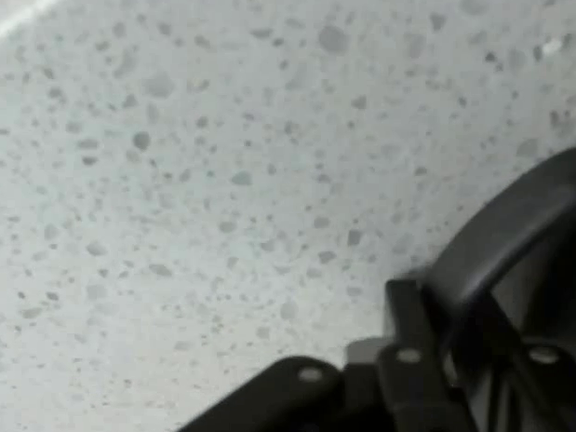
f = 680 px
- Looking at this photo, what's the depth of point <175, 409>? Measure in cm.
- about 19.1 cm
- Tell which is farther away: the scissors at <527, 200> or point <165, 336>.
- point <165, 336>
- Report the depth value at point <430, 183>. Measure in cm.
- about 14.8 cm
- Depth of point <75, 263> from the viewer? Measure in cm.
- about 15.1 cm
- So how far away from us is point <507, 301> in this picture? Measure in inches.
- about 6.6 in
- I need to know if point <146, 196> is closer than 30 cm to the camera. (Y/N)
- Y
